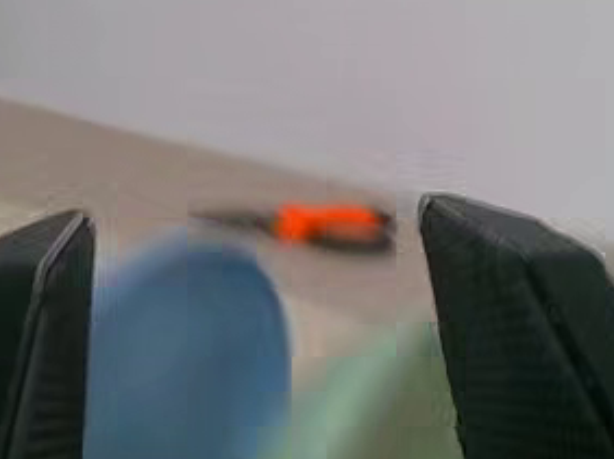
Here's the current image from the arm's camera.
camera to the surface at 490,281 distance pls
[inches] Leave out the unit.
3.3
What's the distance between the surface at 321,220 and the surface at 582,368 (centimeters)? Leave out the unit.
59.6
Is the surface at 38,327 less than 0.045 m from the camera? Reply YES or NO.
NO.
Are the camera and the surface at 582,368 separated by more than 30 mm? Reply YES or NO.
YES.
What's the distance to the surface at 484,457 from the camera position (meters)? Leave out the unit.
0.087
